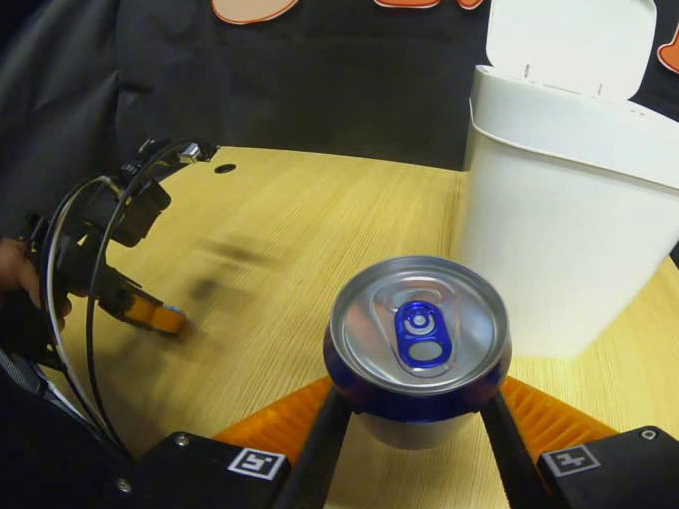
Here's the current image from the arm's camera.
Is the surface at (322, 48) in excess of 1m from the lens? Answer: No
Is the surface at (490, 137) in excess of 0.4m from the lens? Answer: No
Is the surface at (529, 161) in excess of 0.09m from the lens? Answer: Yes
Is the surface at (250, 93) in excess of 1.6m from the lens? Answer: No
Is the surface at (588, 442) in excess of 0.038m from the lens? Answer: Yes
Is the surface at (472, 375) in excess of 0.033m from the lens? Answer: Yes
